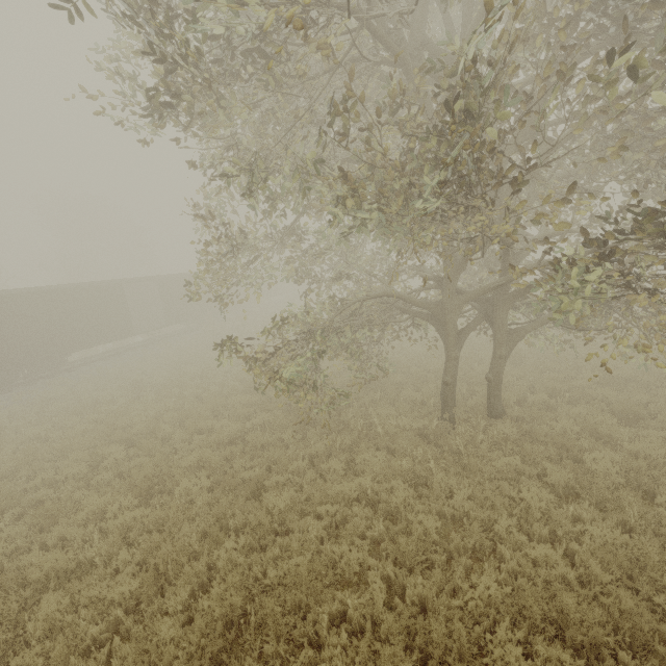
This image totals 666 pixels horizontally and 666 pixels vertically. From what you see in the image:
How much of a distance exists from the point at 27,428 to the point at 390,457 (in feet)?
46.1

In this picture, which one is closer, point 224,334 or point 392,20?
point 392,20

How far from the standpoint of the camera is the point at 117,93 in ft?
18.8

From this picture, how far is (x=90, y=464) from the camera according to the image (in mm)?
9469

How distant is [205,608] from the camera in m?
4.85

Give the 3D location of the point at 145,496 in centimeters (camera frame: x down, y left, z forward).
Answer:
(386, 442, 784)

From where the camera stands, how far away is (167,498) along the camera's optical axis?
7797 millimetres

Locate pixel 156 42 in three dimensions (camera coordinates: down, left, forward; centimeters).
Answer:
(-510, 310, 584)

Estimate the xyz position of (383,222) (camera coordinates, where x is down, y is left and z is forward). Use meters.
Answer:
(-1.88, -0.85, 5.64)

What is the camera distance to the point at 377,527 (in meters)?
6.33

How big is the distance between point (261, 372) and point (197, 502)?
10.9 ft

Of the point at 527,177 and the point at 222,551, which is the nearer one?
the point at 222,551

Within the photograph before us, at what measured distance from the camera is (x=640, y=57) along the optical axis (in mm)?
3537

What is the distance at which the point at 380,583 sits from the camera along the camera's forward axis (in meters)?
5.02

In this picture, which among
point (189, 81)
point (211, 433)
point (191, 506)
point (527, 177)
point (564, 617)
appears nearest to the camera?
point (564, 617)

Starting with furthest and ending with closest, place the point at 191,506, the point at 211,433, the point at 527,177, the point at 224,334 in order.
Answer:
the point at 224,334, the point at 211,433, the point at 527,177, the point at 191,506

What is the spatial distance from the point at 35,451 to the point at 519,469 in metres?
13.8

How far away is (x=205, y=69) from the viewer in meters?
4.49

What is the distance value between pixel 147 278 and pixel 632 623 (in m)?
27.5

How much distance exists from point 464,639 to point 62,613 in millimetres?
6015

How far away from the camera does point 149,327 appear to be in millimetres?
25297

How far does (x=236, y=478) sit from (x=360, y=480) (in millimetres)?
3038

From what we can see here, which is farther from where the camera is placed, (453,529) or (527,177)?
(527,177)
